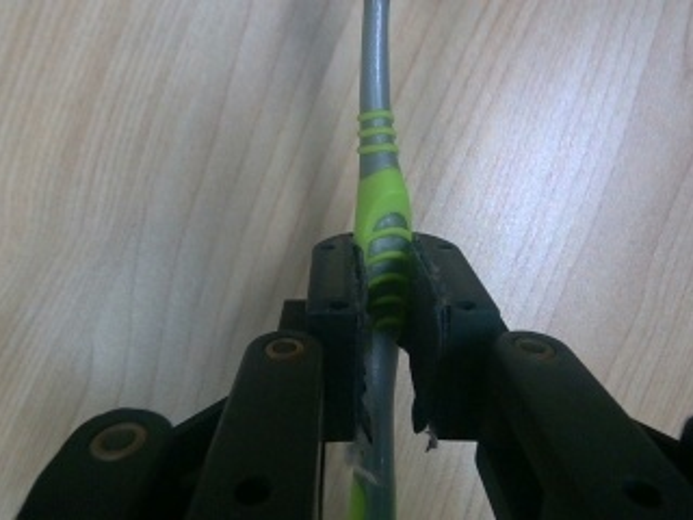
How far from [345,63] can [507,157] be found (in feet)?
0.176

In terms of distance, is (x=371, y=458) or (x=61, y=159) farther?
(x=61, y=159)

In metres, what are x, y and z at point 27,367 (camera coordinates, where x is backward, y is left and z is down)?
(-0.134, 0.093, 0.031)

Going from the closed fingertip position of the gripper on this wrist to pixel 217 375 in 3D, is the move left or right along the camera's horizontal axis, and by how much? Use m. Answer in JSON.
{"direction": "left", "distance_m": 0.044}

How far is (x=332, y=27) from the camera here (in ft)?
0.442

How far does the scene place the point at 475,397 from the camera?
0.080 m

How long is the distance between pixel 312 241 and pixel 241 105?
44mm

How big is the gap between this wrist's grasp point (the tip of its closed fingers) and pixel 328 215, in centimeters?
3.2

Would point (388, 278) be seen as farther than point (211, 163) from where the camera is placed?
No

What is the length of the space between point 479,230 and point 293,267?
0.054m

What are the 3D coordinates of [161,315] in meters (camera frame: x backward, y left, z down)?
(-0.134, 0.053, 0.016)

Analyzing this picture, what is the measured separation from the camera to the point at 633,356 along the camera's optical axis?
0.442 ft

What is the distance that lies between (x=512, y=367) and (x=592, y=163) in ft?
0.300

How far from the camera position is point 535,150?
0.442 ft

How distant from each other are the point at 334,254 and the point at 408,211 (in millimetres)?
18

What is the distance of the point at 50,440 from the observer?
13.4 cm

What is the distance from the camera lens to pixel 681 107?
0.444ft

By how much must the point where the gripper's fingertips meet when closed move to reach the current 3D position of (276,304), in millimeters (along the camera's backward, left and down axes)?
(-21, 28, 5)

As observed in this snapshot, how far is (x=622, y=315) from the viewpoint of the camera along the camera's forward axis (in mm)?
135

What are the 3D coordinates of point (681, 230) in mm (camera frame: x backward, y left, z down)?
(-135, -95, -8)

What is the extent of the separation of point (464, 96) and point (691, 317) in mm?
91

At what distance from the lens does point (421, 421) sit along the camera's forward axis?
0.086m

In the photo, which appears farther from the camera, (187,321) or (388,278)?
(187,321)

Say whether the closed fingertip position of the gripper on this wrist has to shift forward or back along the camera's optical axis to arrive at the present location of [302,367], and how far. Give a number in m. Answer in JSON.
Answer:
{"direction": "back", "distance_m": 0.045}

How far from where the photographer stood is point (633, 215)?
0.135 metres
